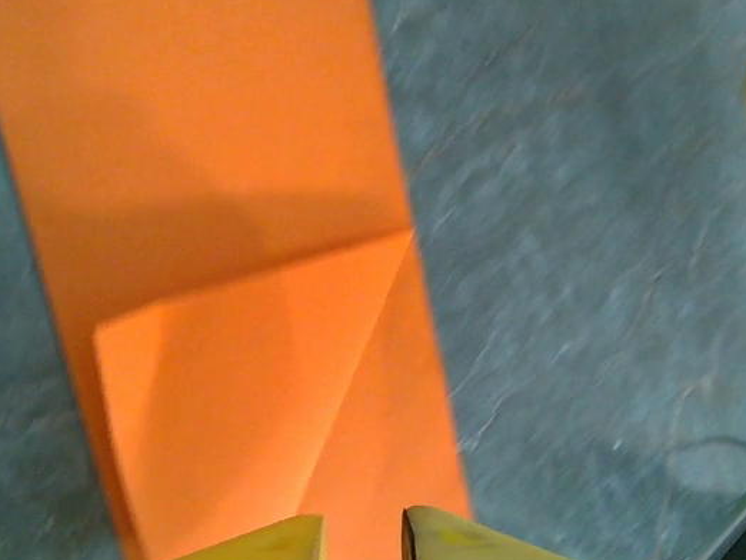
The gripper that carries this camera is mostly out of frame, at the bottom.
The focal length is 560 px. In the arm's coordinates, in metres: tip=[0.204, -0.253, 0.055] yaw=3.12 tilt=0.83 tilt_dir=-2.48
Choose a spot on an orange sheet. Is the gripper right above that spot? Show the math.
Orange sheet: at (197, 132)
Where the gripper would land: (234, 486)
Offset right in the picture ≈ -0.010 m
Offset up in the picture ≈ 0.081 m
Picture right, in the arm's axes = (cos(yaw), sin(yaw)) = (cos(3.12), sin(3.12)) = (-1.000, 0.022)
Picture up, in the arm's axes = (-sin(yaw), cos(yaw)) = (-0.022, -1.000)
Move = offset right × picture right + offset up × picture up = -0.010 × (-1.000, 0.022) + 0.081 × (-0.022, -1.000) = (0.008, -0.081) m
Target = tip + move = (0.204, -0.253) + (0.008, -0.081) = (0.212, -0.334) m
Distance to move = √(0.008² + (-0.081)²) = 0.081 m
Lined up (within 0.02 m)? 0.081 ≥ 0.02, so no
